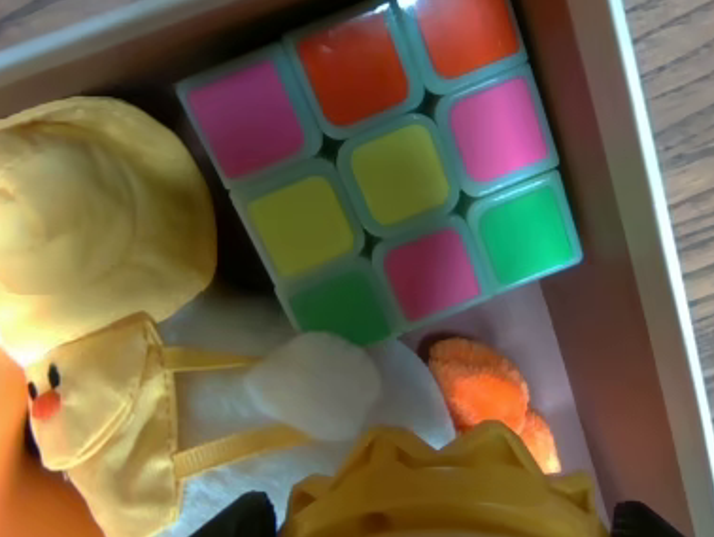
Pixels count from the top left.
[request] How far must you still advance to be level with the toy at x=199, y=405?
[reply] roughly 2.5 cm
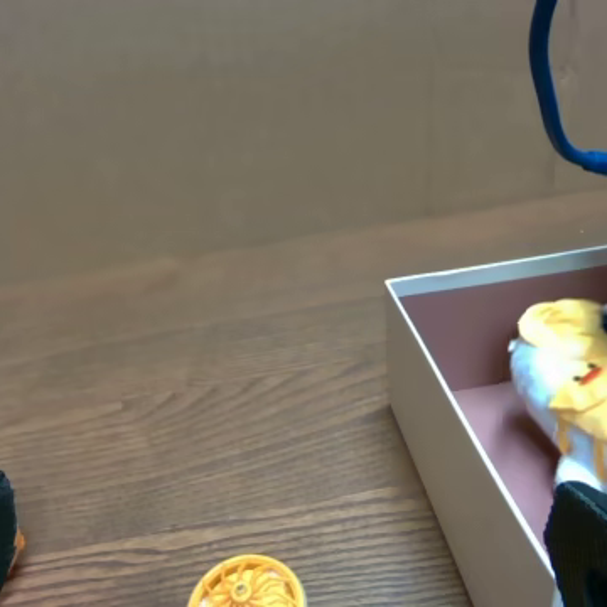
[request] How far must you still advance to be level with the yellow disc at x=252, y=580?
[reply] roughly 9.1 cm
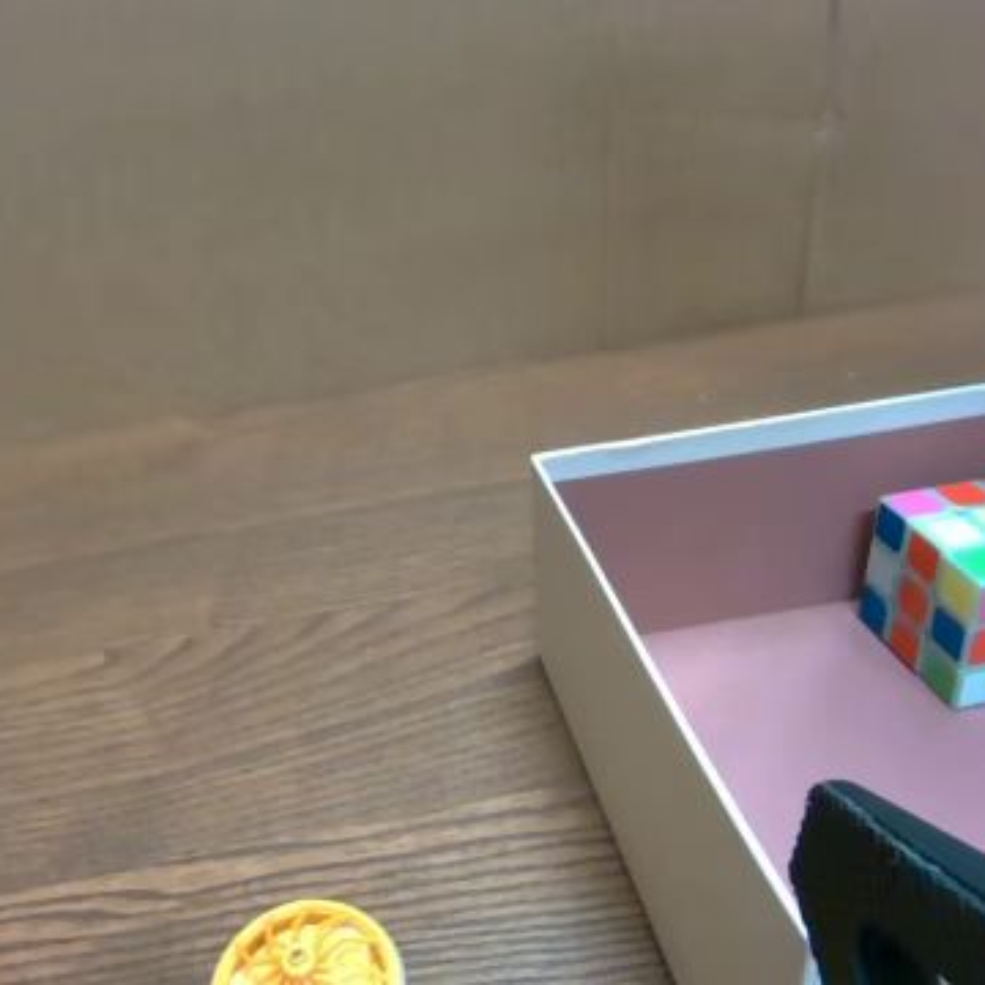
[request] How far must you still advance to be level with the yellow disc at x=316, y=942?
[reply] roughly 9.1 cm
